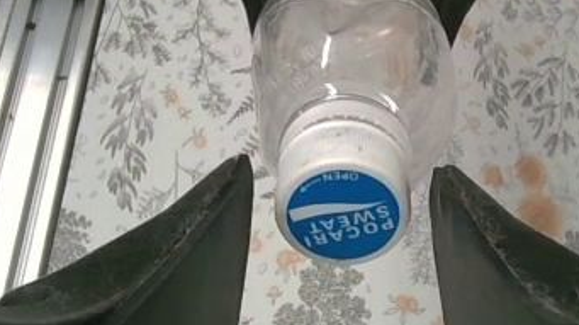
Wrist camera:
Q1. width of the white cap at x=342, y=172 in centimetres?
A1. 2.8cm

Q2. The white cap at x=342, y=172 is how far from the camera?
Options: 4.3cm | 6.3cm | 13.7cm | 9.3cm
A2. 13.7cm

